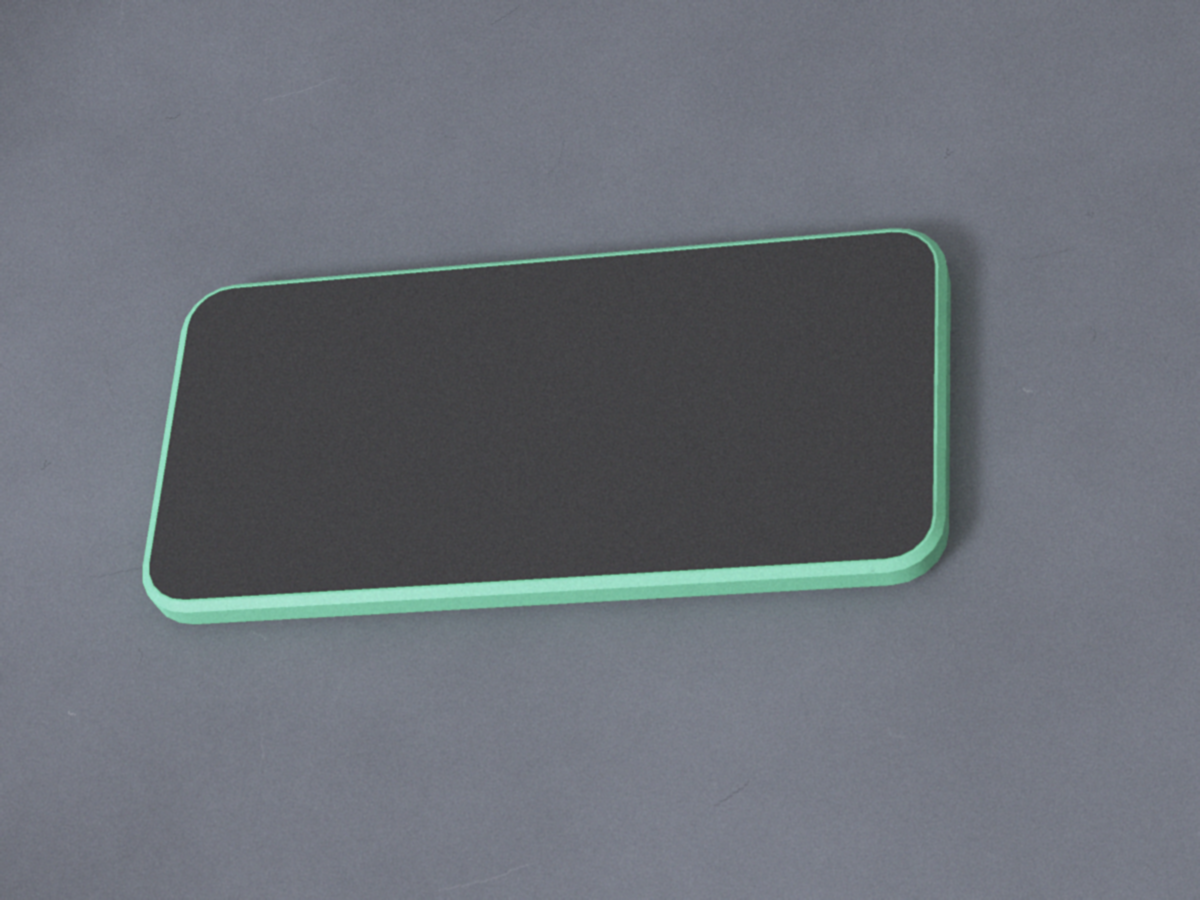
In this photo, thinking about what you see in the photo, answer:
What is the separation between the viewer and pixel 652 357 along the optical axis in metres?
0.580

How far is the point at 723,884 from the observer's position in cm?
52.7

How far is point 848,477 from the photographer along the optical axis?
1.820 feet

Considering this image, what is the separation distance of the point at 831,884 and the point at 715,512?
77 mm

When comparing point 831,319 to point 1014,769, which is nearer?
point 1014,769

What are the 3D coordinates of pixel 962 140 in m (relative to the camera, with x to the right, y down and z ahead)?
(0.074, -0.063, 0.599)

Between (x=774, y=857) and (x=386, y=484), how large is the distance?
11.2cm

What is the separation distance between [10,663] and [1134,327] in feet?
0.765

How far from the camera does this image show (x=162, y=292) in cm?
62.9

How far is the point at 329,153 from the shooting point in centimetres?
63.8

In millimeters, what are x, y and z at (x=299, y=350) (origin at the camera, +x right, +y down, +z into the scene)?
(-62, -20, 602)

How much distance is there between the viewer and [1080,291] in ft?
1.881

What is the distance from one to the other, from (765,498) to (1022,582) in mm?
51

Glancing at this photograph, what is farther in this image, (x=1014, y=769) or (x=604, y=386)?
(x=604, y=386)

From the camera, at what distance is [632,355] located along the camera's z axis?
1.907 ft

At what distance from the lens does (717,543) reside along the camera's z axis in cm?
55.4

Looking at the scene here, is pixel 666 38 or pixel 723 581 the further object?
pixel 666 38
